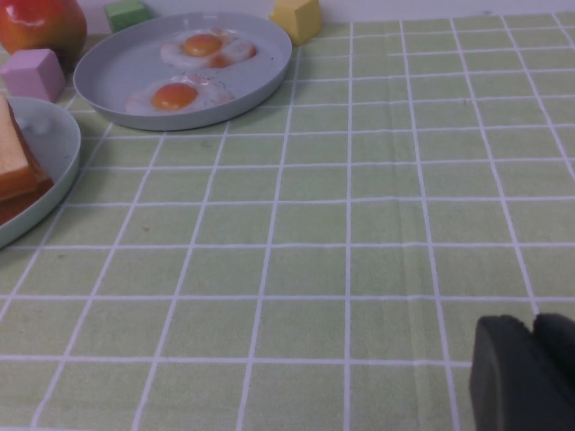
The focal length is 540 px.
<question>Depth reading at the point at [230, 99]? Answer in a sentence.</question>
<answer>Measured from the camera, the point at [230, 99] is 45cm away.</answer>
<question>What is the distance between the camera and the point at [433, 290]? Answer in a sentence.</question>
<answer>Looking through the camera, the point at [433, 290] is about 29cm away.</answer>
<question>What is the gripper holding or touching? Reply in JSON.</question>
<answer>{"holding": null, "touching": null}</answer>
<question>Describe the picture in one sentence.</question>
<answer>A tabletop with a pale grid pattern holds a grey plate of what look like fried eggs, another plate with something brown like bread, a round red and orange item and some colored blocks, with a dark gripper at the lower right.</answer>
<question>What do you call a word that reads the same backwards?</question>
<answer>A palindrome</answer>
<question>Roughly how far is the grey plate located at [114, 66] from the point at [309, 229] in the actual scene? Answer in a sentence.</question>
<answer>The vector from the grey plate located at [114, 66] to the point at [309, 229] has a length of 29cm.</answer>
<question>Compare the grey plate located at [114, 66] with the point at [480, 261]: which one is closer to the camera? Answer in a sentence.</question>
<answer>Of the two, the grey plate located at [114, 66] and the point at [480, 261], the one nearest the camera is the point at [480, 261].</answer>
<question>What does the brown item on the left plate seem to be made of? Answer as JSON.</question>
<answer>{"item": "brown item on the left plate", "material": "bread, or an imitation of it"}</answer>
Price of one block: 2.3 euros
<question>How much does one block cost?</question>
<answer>One block costs 2.3 euros.</answer>
